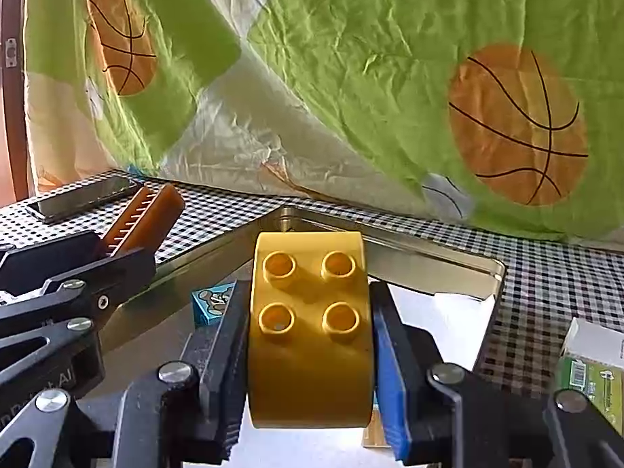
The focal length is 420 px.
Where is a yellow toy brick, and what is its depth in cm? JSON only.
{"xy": [308, 359], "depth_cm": 9.5}
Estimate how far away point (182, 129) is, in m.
0.533
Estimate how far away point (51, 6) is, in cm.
54.3
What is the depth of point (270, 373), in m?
0.094
